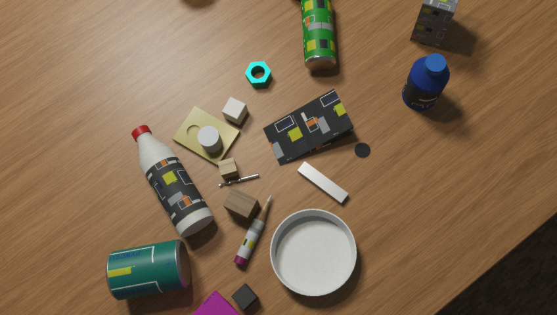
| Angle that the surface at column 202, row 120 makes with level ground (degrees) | 0 |
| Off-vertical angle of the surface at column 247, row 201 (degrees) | 90 |
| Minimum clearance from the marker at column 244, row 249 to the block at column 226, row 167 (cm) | 6 |
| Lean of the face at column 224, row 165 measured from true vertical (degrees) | 90 |
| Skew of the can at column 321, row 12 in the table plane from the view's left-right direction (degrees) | 88 |
